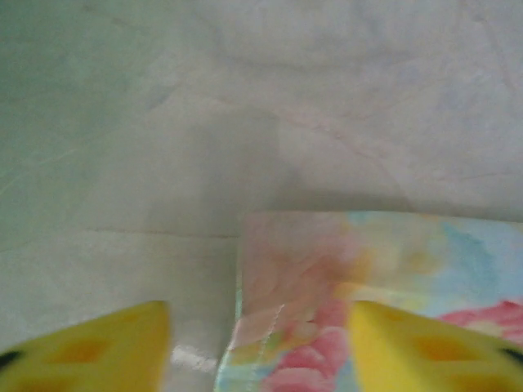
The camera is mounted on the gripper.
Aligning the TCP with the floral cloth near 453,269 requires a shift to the right.
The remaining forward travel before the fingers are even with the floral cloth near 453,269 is 1.7 centimetres.
